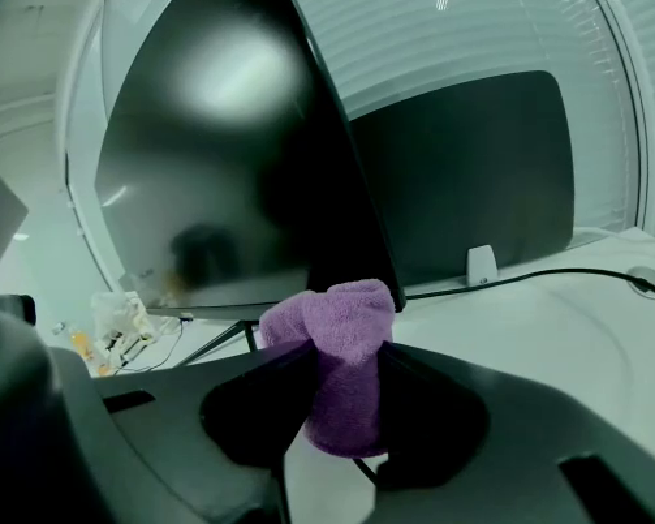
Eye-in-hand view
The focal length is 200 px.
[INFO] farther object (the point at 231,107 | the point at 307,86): the point at 231,107
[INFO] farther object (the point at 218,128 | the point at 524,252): the point at 524,252
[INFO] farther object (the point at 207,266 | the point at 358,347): the point at 207,266
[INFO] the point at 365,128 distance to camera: 0.197m
